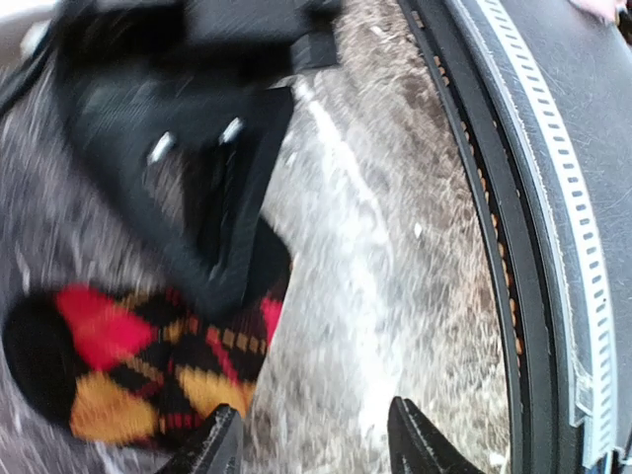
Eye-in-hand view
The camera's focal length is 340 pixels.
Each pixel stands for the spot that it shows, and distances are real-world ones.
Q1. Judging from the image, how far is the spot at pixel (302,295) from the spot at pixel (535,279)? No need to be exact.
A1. Best guess: 6 inches.

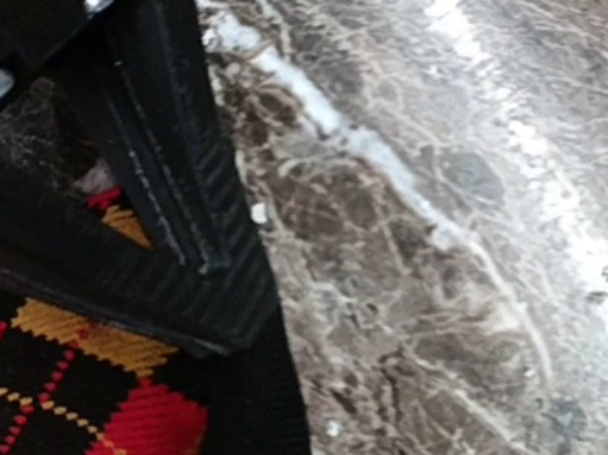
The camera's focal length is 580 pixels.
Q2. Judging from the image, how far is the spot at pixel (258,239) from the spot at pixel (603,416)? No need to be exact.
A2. Best guess: 3 inches.

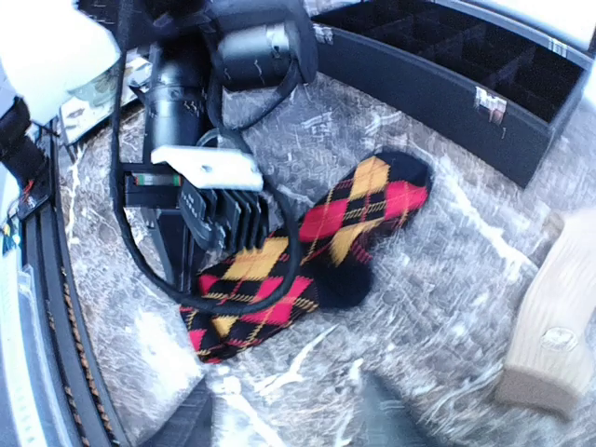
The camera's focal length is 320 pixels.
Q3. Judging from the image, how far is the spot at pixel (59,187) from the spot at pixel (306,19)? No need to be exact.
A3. Best guess: 16 inches.

